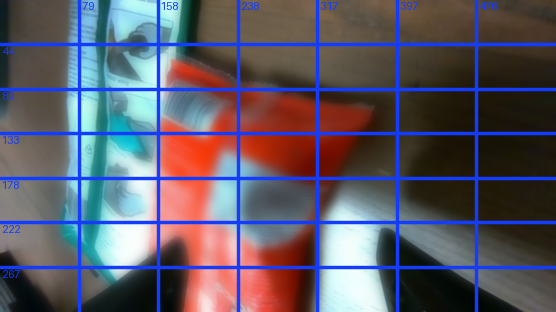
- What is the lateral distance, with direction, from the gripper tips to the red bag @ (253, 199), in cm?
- 0.9cm to the left or so.
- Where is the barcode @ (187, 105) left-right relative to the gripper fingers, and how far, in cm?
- 4.2cm to the left.
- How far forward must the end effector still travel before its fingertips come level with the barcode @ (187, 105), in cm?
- 5.8cm.
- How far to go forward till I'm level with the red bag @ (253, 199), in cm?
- About 2.1cm.
